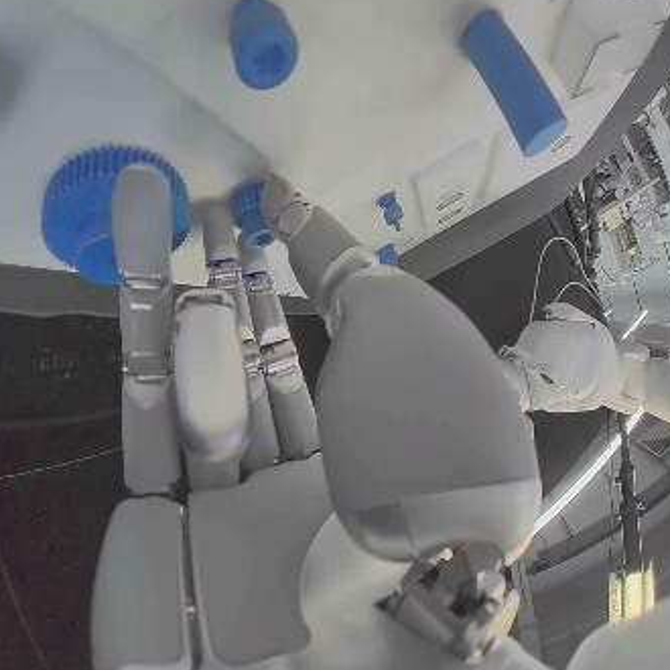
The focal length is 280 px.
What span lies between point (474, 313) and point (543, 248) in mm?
250

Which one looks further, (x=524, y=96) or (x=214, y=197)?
(x=214, y=197)

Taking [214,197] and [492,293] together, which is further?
[492,293]

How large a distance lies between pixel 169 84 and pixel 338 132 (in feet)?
0.196

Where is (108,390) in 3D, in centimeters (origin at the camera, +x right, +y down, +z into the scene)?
(-51.8, 11.8, 50.2)

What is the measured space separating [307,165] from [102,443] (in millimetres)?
682

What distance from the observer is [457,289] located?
69.8 centimetres

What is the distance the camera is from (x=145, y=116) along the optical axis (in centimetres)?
6.0

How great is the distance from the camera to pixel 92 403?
0.467 metres

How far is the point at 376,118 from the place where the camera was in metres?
0.089

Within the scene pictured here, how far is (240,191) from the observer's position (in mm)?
112

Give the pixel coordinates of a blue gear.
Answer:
(80,208)

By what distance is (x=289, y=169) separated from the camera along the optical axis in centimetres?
10.1

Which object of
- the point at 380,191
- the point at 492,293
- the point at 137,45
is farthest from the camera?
the point at 492,293

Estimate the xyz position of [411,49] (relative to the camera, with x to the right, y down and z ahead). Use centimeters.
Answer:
(2.4, -6.8, 6.2)

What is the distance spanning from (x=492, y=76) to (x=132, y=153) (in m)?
0.118

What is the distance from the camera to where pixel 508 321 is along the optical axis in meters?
0.665

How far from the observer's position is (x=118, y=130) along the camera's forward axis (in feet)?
0.193
